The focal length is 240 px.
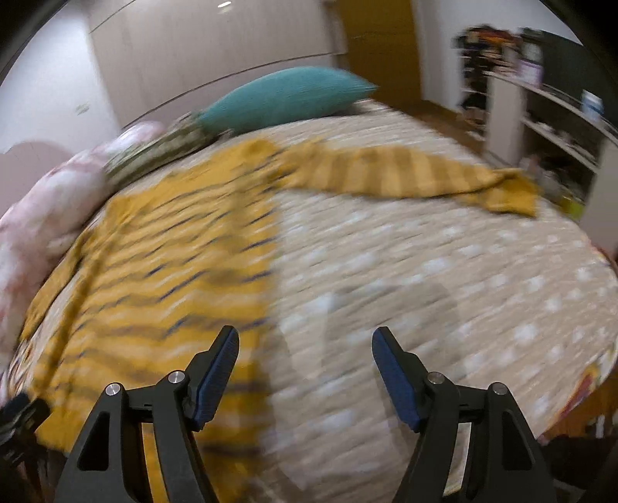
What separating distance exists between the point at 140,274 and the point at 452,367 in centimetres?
31.6

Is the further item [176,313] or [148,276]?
[148,276]

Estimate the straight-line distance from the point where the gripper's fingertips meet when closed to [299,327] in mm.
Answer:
36

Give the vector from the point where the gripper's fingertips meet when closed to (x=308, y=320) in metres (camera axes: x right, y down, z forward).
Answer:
(0.001, 0.002, 0.037)

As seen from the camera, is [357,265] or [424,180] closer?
[357,265]

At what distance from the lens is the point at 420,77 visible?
1965mm

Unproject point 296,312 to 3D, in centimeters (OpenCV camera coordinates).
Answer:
(-0.6, 3.4, 17.3)

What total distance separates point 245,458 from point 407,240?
0.207m

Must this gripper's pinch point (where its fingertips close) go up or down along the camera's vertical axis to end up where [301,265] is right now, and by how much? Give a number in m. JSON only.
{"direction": "up", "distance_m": 0.037}

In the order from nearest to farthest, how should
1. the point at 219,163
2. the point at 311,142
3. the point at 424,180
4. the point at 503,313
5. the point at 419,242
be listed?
the point at 503,313
the point at 419,242
the point at 424,180
the point at 311,142
the point at 219,163

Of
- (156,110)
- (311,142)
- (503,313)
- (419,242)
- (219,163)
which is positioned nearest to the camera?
(503,313)

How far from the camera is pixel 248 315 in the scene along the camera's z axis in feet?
0.522

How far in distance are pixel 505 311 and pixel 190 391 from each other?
20.2cm

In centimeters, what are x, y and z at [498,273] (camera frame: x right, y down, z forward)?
(16.2, 0.6, 15.1)

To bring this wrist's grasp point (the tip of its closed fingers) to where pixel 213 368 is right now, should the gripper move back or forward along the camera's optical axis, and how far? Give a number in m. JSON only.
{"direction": "back", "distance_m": 0.053}

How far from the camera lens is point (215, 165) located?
40.3 centimetres

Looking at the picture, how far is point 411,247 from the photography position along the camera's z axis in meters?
0.190

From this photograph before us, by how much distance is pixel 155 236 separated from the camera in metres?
0.282

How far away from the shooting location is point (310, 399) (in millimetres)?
129

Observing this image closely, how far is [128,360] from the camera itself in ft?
0.482

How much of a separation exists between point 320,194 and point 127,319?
25.2 centimetres

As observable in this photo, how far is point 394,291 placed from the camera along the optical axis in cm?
16.7

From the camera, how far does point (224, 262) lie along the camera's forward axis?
0.187 metres

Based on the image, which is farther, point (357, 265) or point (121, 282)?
point (121, 282)

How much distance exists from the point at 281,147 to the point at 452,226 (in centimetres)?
30.0

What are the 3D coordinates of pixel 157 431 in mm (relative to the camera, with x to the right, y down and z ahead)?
(-40, 45, 44)

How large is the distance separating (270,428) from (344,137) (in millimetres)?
433
